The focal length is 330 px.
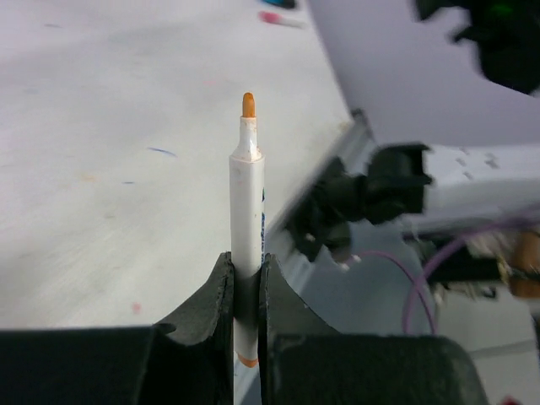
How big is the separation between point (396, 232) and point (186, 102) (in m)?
0.572

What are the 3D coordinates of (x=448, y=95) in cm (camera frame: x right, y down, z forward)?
(32.1, -20.3, 60.5)

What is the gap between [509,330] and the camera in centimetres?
140.9

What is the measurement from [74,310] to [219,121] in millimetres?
220

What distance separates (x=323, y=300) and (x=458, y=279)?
516 mm

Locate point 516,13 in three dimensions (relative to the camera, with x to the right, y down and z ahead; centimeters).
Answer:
(16.9, -13.4, 22.8)

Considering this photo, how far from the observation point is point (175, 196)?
288mm

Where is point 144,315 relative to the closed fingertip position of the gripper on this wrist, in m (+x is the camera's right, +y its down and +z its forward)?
(-0.090, 0.059, 0.099)

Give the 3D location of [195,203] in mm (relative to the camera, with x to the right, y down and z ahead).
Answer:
(-74, -1, 304)

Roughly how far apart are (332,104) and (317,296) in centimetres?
34.0

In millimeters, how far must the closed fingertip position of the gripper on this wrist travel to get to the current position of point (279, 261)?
242

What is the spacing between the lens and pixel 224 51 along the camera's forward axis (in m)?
0.374

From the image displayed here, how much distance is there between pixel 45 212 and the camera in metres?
0.207

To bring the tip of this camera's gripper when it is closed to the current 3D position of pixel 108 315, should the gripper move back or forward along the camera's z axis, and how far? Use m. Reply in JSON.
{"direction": "forward", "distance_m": 0.078}

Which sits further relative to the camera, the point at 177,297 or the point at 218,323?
the point at 177,297

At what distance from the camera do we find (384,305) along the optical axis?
23.98 inches

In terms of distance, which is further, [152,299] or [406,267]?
[406,267]

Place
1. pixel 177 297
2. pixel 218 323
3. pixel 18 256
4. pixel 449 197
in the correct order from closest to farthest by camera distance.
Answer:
pixel 218 323
pixel 18 256
pixel 177 297
pixel 449 197

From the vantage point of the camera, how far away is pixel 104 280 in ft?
0.748

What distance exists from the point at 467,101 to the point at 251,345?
64.4cm

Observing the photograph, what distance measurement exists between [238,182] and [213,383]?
0.197 feet

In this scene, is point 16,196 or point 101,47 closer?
point 16,196

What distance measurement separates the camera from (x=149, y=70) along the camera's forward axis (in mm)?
287

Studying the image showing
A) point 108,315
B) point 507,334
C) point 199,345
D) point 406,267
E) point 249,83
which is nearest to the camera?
point 199,345

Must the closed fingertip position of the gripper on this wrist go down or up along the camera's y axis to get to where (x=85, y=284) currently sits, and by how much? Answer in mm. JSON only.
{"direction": "down", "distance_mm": 29}

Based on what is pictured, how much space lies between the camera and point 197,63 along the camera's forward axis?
336 millimetres

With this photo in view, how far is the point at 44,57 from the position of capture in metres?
0.221
